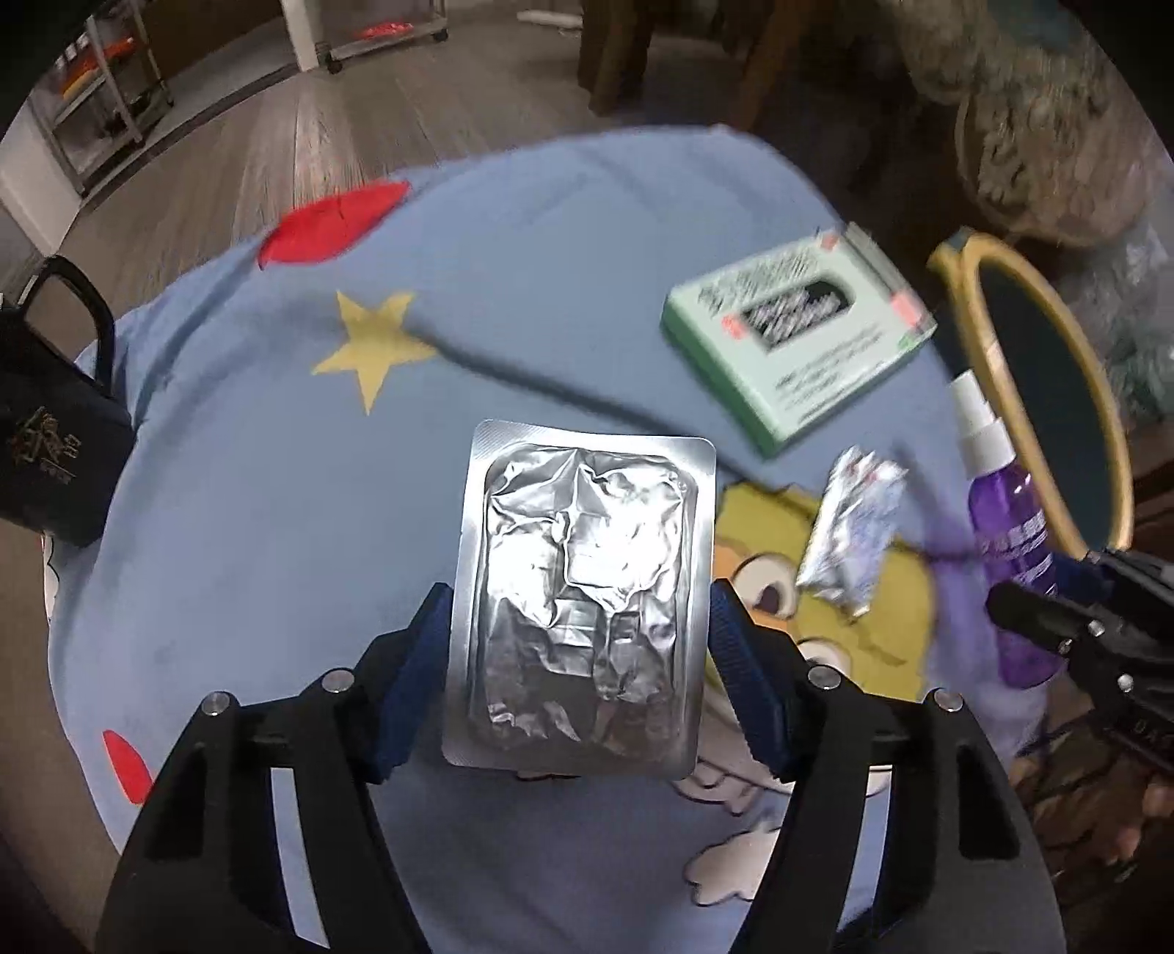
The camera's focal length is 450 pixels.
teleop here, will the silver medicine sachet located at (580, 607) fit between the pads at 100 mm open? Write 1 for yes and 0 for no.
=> 1
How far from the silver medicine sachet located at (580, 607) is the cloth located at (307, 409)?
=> 134 mm
